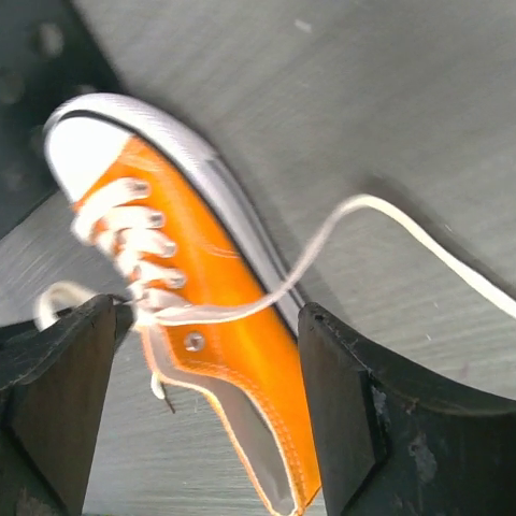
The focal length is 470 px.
<question>Forward gap along the gripper's pointing direction between gripper tips and the shoe at (230, 324) in centimeters?</question>
<answer>4.0 cm.</answer>
<question>Which way, and how far, should the hand shift sideways to be centered on the shoe at (230, 324) in centimeters?</question>
<answer>1.1 cm right.</answer>
